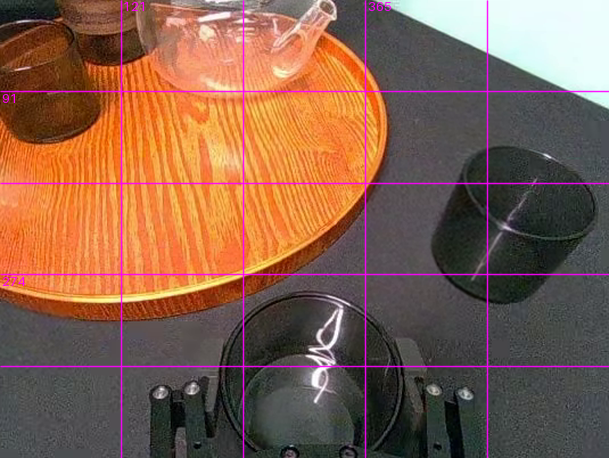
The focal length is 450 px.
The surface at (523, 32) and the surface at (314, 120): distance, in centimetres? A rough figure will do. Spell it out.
Twenty-two centimetres.
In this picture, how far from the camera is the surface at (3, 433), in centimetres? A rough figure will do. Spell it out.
Twenty centimetres.
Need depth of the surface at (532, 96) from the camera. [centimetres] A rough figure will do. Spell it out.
Thirty-eight centimetres.
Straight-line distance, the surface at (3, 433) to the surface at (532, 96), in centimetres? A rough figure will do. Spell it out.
Forty-two centimetres.
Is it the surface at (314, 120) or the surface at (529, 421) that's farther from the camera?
The surface at (314, 120).
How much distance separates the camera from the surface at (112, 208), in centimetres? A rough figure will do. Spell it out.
Twenty-eight centimetres.
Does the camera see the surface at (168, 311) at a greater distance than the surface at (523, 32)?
No.
